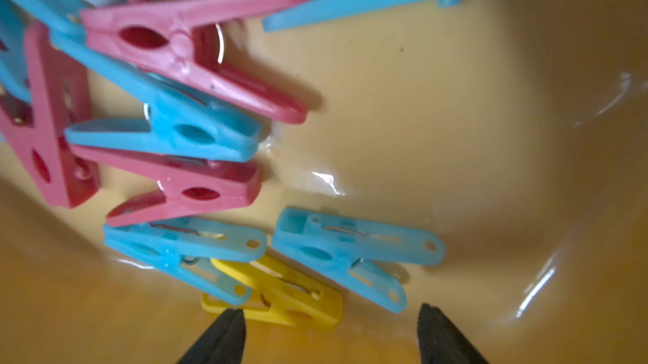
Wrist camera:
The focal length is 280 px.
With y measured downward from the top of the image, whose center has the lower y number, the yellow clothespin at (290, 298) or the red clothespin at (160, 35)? The red clothespin
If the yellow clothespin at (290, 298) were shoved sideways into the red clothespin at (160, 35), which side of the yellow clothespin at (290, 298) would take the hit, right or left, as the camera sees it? Left
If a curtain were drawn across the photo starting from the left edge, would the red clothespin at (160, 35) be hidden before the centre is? Yes
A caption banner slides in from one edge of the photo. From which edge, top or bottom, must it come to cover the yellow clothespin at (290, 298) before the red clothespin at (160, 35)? Bottom
